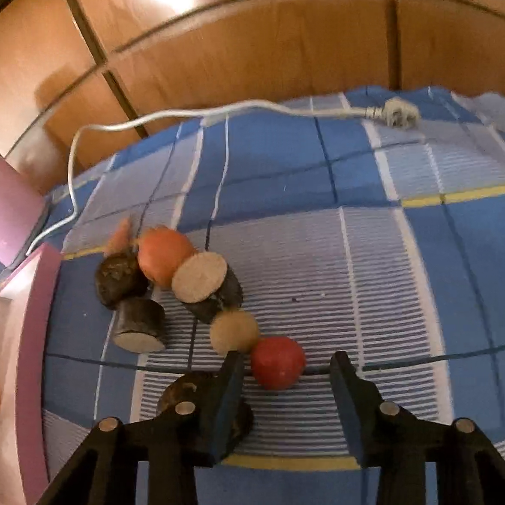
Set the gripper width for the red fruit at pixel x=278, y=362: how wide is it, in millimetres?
24 millimetres.
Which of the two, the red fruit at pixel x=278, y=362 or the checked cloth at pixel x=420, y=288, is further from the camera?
The checked cloth.
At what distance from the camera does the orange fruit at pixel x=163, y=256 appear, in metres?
0.139 metres.
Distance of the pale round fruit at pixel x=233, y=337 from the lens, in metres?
0.117 metres.
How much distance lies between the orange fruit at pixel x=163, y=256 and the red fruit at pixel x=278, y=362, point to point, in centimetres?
9.0 centimetres.
